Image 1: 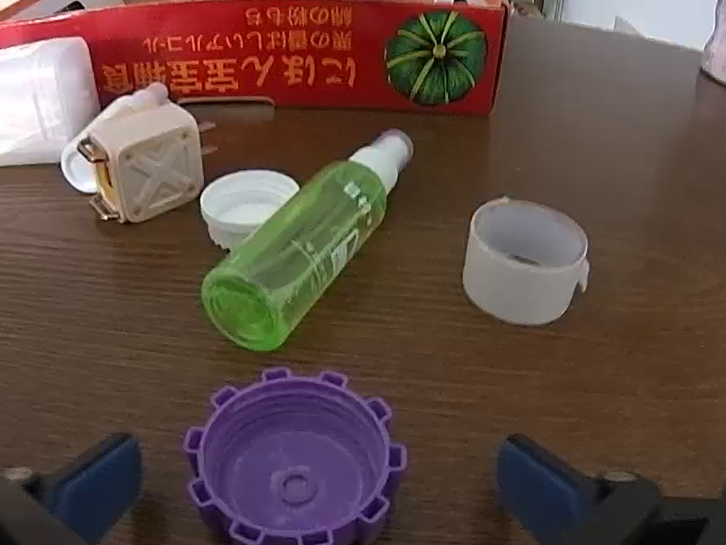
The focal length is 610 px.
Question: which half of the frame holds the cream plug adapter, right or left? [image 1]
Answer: left

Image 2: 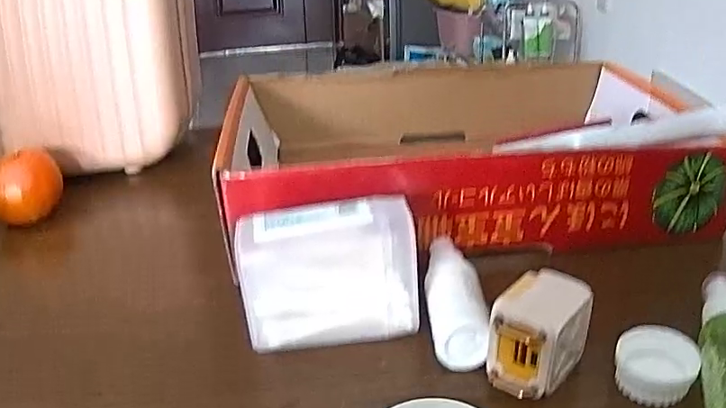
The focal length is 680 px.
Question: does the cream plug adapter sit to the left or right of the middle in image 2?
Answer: right

